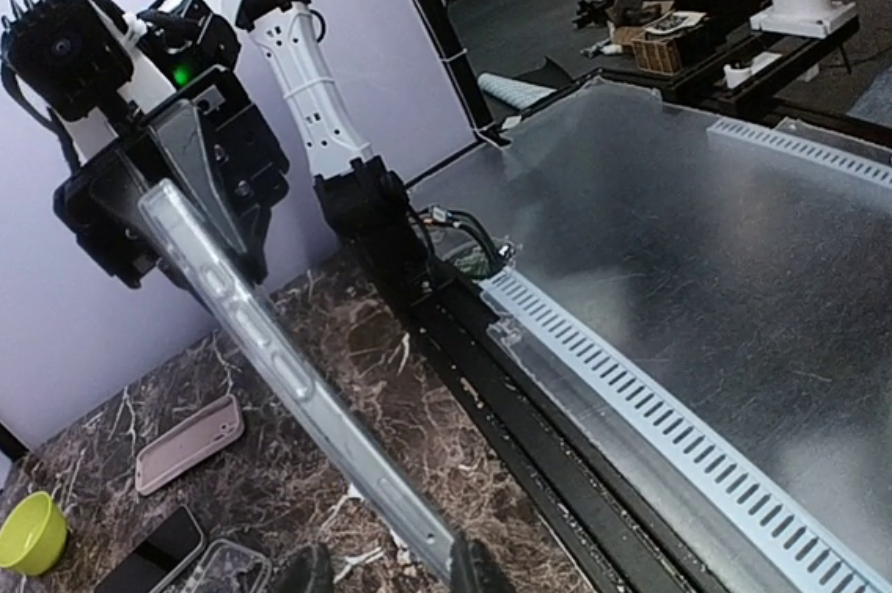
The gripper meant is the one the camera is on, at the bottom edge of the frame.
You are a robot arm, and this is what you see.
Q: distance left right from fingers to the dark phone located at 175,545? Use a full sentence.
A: The left-right offset of the dark phone located at 175,545 with respect to the end effector is 7.7 inches to the left.
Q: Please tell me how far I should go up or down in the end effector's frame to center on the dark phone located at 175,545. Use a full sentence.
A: The gripper's vertical error to the dark phone located at 175,545, expressed in its own frame, is 12.6 inches down.
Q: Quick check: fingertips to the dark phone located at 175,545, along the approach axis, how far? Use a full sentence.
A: Depth-wise, along the approach, the dark phone located at 175,545 lies in front of the fingers by 9.4 inches.
